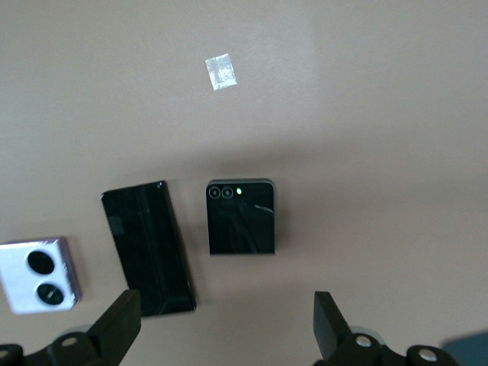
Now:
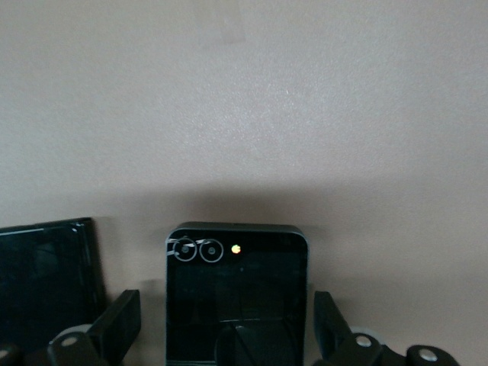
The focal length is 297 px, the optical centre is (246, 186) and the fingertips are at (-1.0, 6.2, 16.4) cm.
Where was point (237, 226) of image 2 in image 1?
[238, 180]
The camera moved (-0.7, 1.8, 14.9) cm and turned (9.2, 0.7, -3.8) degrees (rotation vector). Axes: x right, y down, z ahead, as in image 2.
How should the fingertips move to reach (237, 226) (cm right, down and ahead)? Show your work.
Match in image 1: (238, 180)
Lens distortion: small
With the camera's turn undone = (238, 180) rotated by (-9.2, -0.7, 3.8) degrees = (233, 227)
Disparity in x = 233 - 237 = -4 px, too small to triangulate
Depth by eye: about 15.2 cm
Right of the camera = (x - centre x) * depth / focal length = (237 - 246) * 15.2 / 297 = -0.5 cm
Down from the camera = (y - centre y) * depth / focal length = (226 - 186) * 15.2 / 297 = 2.0 cm
Offset = (right, down, depth) - fingertips = (-0.5, 2.0, 15.2) - (-1.0, 6.2, 16.4) = (0.5, -4.2, -1.2) cm
If I closed now, would that point be between the fingertips? no
